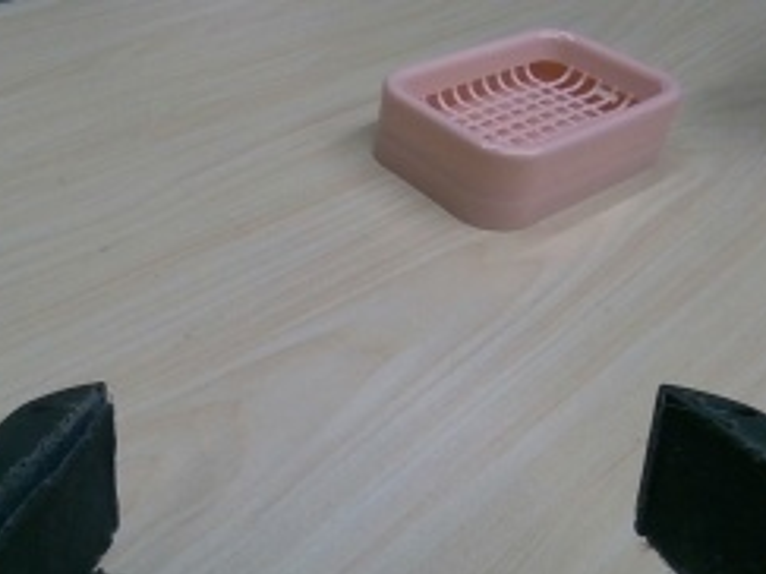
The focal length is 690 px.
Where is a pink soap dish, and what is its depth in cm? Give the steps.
Location: (524, 121)
Edge pixels: (390, 169), (674, 84)
Apparent span = √((674 − 390)² + (169 − 84)²) = 296 px
Real span ≈ 13.1 cm
Depth = focal length × real span / apparent span = 690 × 13.1 / 296 = 30.5 cm
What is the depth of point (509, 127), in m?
0.303
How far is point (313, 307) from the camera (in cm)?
24.4
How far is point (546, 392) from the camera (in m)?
0.224
